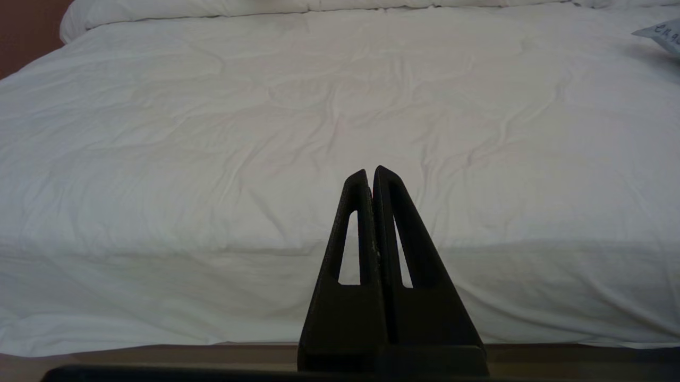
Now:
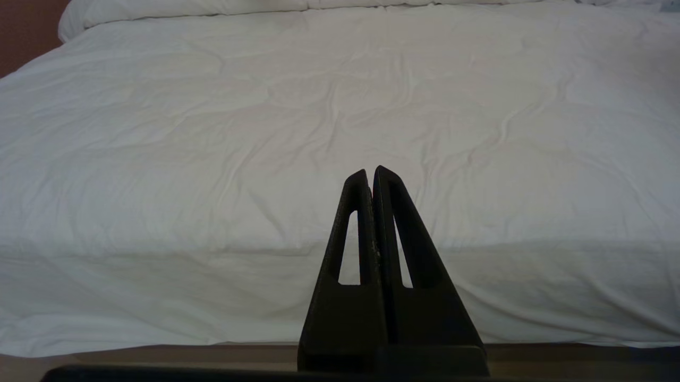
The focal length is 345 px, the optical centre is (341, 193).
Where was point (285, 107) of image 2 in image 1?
[286, 108]
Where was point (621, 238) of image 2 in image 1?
[620, 239]
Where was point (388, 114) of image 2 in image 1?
[388, 115]
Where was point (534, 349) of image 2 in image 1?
[533, 350]
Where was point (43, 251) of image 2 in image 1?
[45, 250]
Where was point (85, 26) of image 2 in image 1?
[86, 27]
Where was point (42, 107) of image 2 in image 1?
[43, 107]
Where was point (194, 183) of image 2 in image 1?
[195, 183]
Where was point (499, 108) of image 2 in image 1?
[498, 110]
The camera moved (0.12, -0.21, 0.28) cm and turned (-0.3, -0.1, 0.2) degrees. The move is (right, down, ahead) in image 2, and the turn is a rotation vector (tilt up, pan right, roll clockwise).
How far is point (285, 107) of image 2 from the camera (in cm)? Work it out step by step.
In image 1: (286, 108)
Lens distortion: small
With the camera's turn undone = (286, 108) rotated by (0.3, 0.1, -0.2) degrees = (286, 106)
Disparity in x = 286 - 285 = 1 px, too small to triangulate
Depth by eye ≈ 66.8 cm
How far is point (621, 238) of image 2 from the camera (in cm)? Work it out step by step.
In image 1: (620, 239)
Lens distortion: small
With the camera's turn undone = (620, 239) rotated by (0.3, 0.1, -0.2) degrees = (621, 236)
Disparity in y = 236 - 238 = -2 px, too small to triangulate
Depth by eye ≈ 44.5 cm
